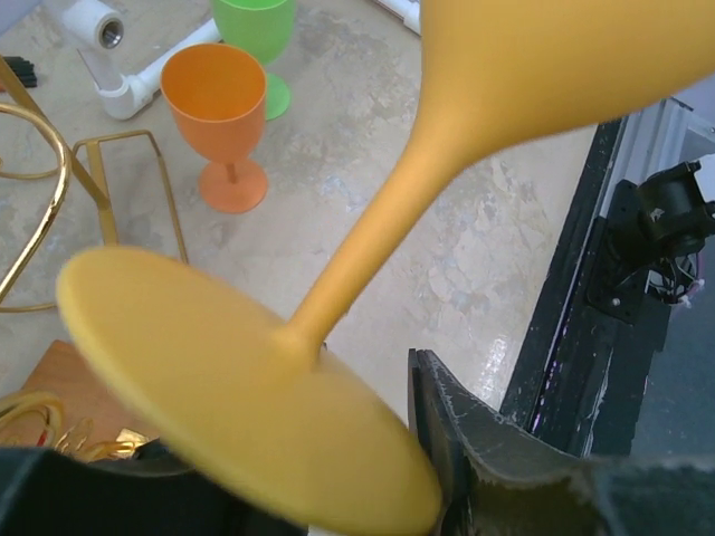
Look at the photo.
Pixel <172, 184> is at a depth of 54.6 cm.
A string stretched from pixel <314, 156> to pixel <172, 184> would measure 16.4 cm.
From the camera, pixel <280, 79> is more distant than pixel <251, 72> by 18.6 cm.
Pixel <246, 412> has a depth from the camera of 7.6 cm.
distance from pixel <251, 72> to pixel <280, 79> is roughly 19.7 cm
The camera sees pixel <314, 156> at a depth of 58.6 cm.
